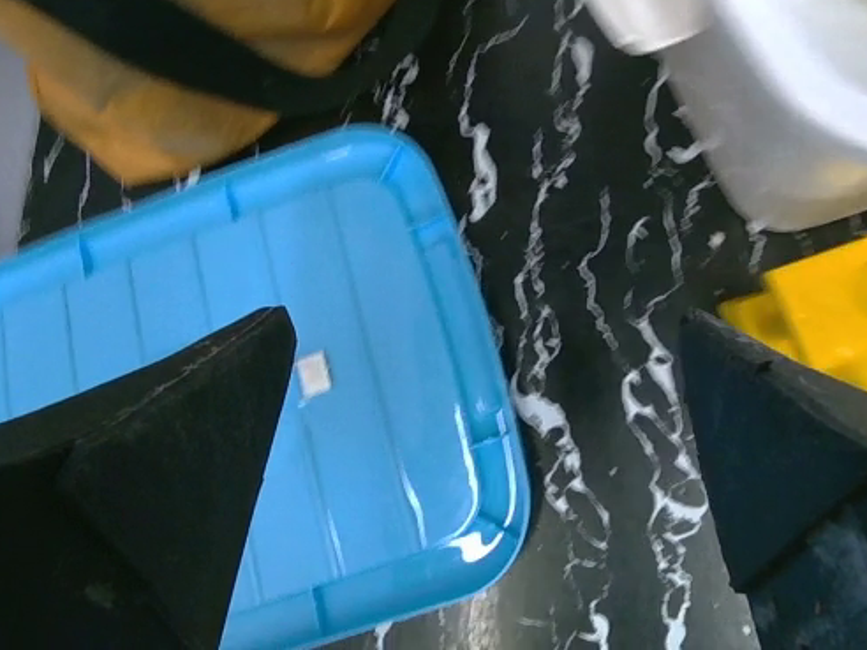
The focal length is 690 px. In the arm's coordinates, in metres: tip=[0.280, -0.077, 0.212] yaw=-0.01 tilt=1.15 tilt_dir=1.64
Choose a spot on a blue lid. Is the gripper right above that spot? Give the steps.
Blue lid: pixel (395, 499)
Where the gripper would land: (556, 384)
Offset right in the image: about -0.078 m
Offset up in the image: about -0.055 m
Image right, in the arm's axes = (cos(yaw), sin(yaw)) = (cos(-0.01), sin(-0.01)) = (1.000, -0.010)
Image up, in the arm's axes = (-sin(yaw), cos(yaw)) = (0.010, 1.000)
Move = offset right * image right + offset up * image up = -0.078 * (1.000, -0.010) + (-0.055) * (0.010, 1.000) = (-0.079, -0.054) m
Target = tip + move = (0.280, -0.077) + (-0.079, -0.054) = (0.201, -0.131) m
Length of the move = sqrt((-0.079)^2 + (-0.054)^2) = 0.096 m
Lined up (within 0.02 m)? 0.096 >= 0.02, so no
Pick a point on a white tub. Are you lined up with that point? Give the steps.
White tub: pixel (834, 104)
Where the gripper would land: (556, 384)
Offset right in the image: about 0.084 m
Offset up in the image: about 0.055 m
Image right, in the arm's axes = (cos(yaw), sin(yaw)) = (cos(-0.01), sin(-0.01)) = (1.000, -0.010)
Image up, in the arm's axes = (-sin(yaw), cos(yaw)) = (0.010, 1.000)
Move = offset right * image right + offset up * image up = 0.084 * (1.000, -0.010) + 0.055 * (0.010, 1.000) = (0.085, 0.054) m
Target = tip + move = (0.280, -0.077) + (0.085, 0.054) = (0.365, -0.023) m
Length of the move = sqrt(0.085^2 + 0.054^2) = 0.101 m
Lined up (within 0.02 m)? 0.101 >= 0.02, so no
